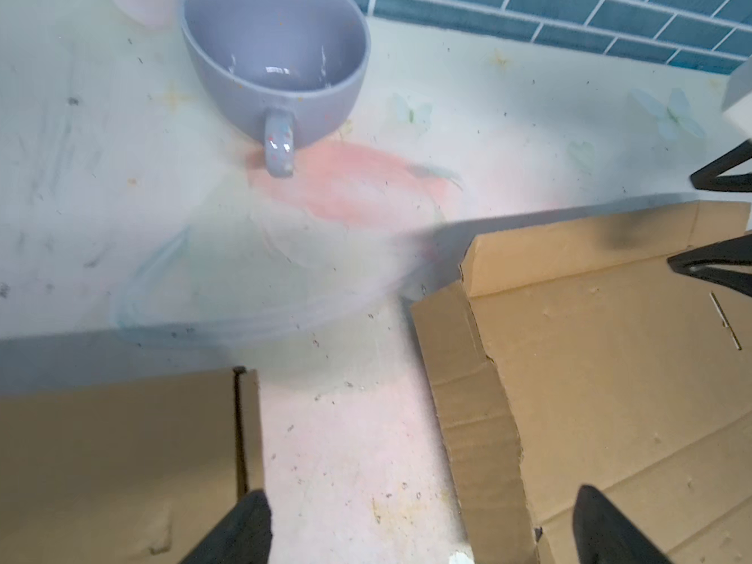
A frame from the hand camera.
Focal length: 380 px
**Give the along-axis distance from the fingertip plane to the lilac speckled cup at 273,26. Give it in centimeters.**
29.0 centimeters

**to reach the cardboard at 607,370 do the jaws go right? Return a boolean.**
true

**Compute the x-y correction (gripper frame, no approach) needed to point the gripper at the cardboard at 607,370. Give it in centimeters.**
16.4 centimeters to the right / 11.6 centimeters down

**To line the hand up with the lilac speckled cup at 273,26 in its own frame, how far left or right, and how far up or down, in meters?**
0.109 meters to the left / 0.125 meters up

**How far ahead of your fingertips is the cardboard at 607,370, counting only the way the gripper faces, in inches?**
7.6 inches

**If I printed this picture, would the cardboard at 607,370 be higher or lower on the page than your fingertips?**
higher

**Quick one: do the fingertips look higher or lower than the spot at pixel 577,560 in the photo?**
higher

